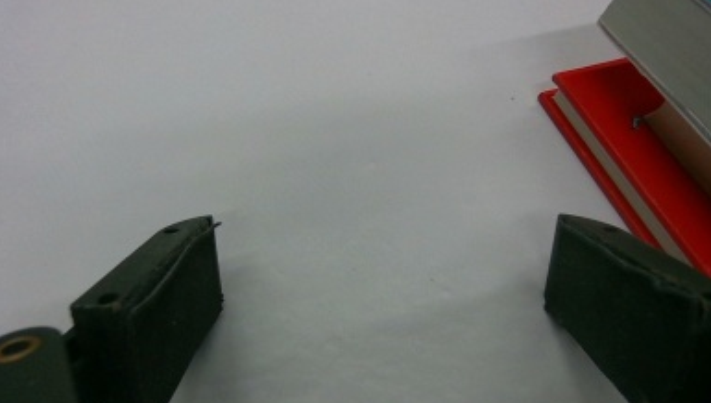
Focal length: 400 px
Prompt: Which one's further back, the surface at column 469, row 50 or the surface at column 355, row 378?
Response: The surface at column 469, row 50

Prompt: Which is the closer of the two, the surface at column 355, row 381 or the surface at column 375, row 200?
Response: The surface at column 355, row 381

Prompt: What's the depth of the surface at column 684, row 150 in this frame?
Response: 104 millimetres

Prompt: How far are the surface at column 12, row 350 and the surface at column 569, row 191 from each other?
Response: 127 millimetres

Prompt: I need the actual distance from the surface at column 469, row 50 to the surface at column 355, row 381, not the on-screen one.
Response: 115 millimetres

